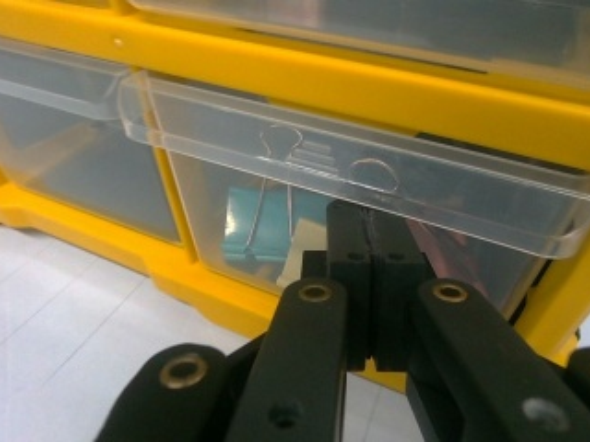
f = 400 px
Checking: how far is the spot at 137,35 from my camera right now?

10.1 cm

In this picture, how far from the camera is the spot at 388,260?

7.7 cm

What's the depth to the spot at 72,247?

21.3 cm

